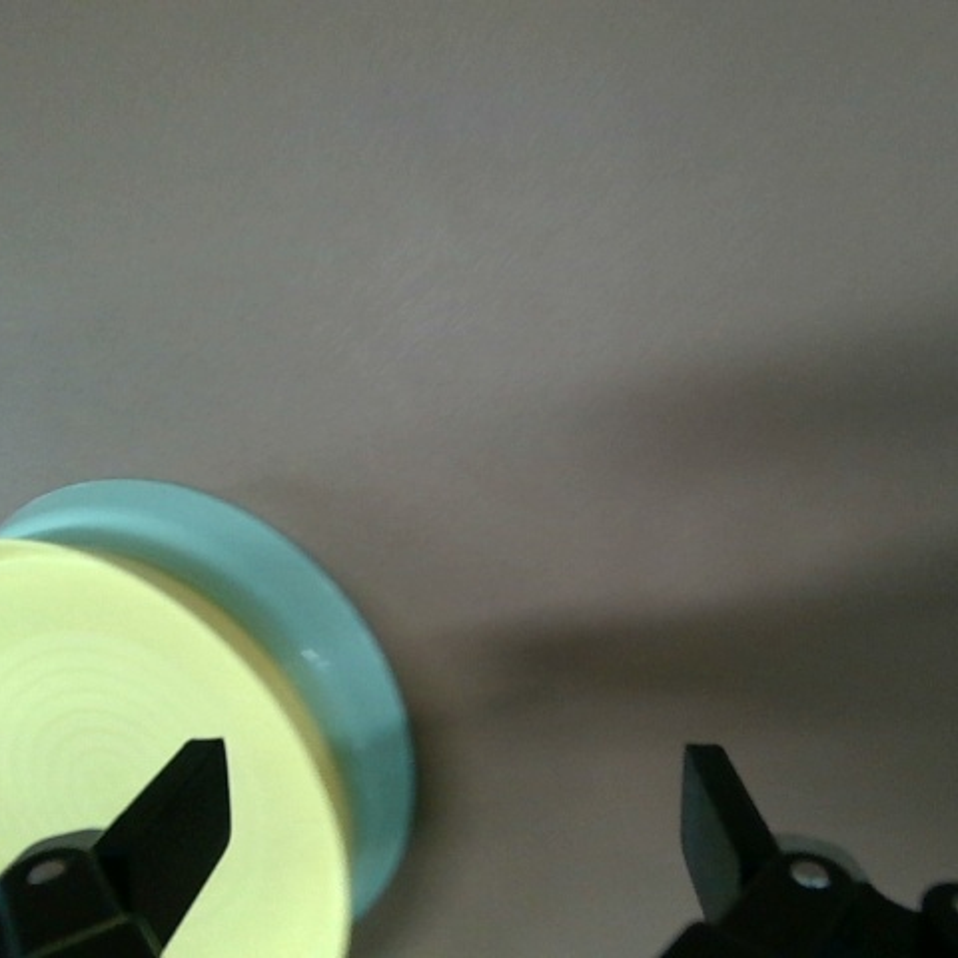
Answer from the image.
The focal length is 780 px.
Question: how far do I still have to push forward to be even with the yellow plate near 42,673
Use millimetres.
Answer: About 83 mm.

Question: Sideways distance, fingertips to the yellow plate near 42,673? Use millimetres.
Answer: Left 141 mm.

